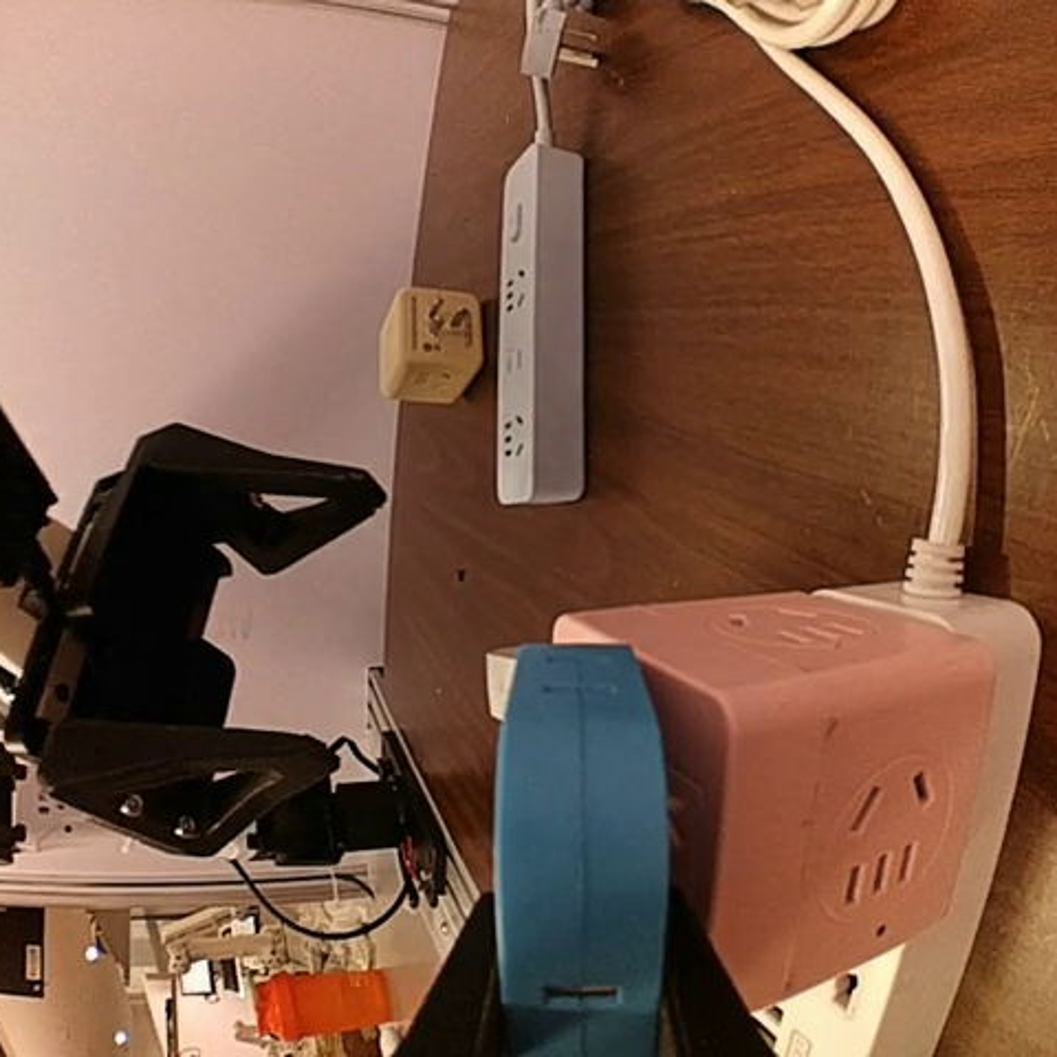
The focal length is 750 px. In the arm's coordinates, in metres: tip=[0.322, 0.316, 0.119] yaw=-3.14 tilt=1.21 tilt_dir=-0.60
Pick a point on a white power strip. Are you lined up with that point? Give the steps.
White power strip: at (540, 452)
Where the gripper would land if lowered vertically: (987, 807)
Error right in the picture ≈ -0.199 m
Error up in the picture ≈ 0.116 m
Picture right, in the arm's axes = (cos(yaw), sin(yaw)) = (cos(-3.14), sin(-3.14)) = (-1.000, -0.002)
Picture up, in the arm's axes = (-sin(yaw), cos(yaw)) = (0.002, -1.000)
Move = error right * picture right + error up * picture up = -0.199 * (-1.000, -0.002) + 0.116 * (0.002, -1.000) = (0.199, -0.116) m
Goal = tip + move = (0.322, 0.316) + (0.199, -0.116) = (0.521, 0.200) m
Distance to move = sqrt(0.199^2 + (-0.116)^2) = 0.230 m
Lined up (within 0.02 m)? 0.230 >= 0.02, so no
